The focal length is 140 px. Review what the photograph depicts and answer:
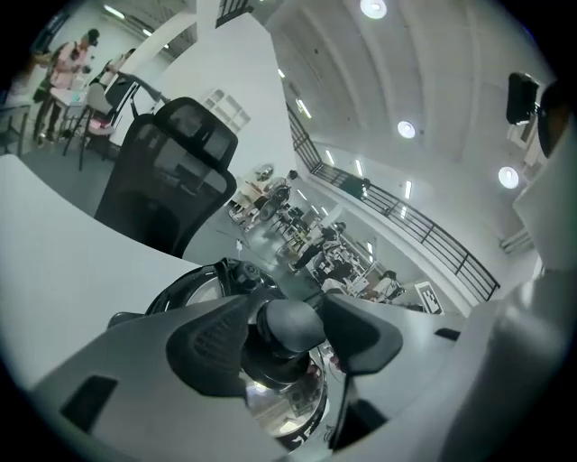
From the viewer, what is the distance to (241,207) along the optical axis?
3.643 m

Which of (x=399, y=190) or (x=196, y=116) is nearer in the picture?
(x=196, y=116)

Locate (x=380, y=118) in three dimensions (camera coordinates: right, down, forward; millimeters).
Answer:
(3705, -4333, 3882)

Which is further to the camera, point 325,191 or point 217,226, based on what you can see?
point 325,191

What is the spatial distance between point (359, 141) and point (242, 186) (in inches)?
223.76

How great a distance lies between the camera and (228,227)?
2545 millimetres

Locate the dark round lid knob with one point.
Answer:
[290,328]

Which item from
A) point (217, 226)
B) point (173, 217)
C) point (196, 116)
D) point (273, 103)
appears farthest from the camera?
point (273, 103)

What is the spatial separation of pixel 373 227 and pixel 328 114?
18.961 ft

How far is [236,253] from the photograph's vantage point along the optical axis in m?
2.108

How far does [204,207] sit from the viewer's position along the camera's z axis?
55.1cm

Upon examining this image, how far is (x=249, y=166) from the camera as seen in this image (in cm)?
335.6

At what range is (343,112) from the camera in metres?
4.913

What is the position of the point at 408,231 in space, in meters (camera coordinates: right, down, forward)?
(3.920, 0.101, 3.543)

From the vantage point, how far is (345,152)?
5885mm

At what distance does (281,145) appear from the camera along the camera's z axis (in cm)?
353.1

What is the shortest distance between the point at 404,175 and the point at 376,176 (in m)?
1.200

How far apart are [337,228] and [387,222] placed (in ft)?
5.853
